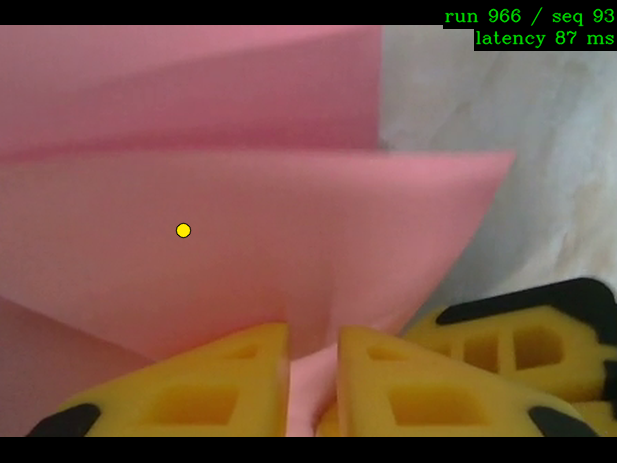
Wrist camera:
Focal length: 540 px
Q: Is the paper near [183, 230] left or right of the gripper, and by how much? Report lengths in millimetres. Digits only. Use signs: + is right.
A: -22
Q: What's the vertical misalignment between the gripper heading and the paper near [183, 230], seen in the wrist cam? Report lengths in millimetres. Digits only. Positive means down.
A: -21
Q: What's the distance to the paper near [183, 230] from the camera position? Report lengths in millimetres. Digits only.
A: 89
